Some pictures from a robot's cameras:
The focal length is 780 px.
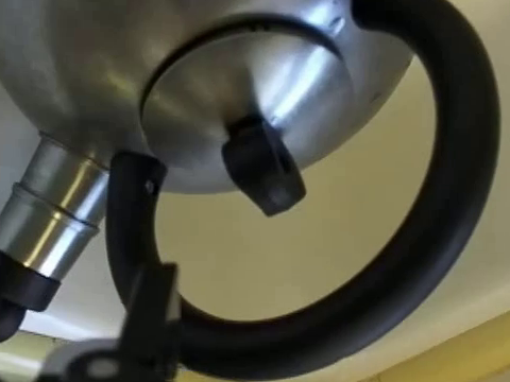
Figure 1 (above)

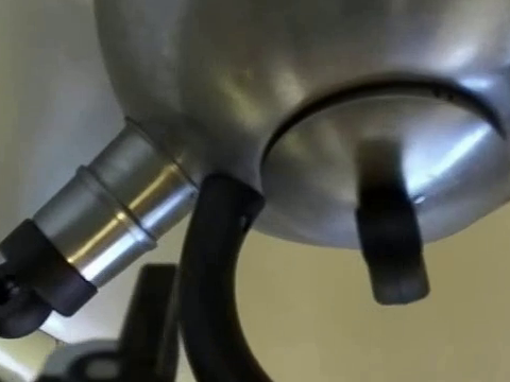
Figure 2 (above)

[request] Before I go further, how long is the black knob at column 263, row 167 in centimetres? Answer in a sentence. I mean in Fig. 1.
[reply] Measured end to end, the black knob at column 263, row 167 is approximately 3.5 cm.
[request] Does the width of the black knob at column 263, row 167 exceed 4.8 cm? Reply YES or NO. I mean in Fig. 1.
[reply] NO
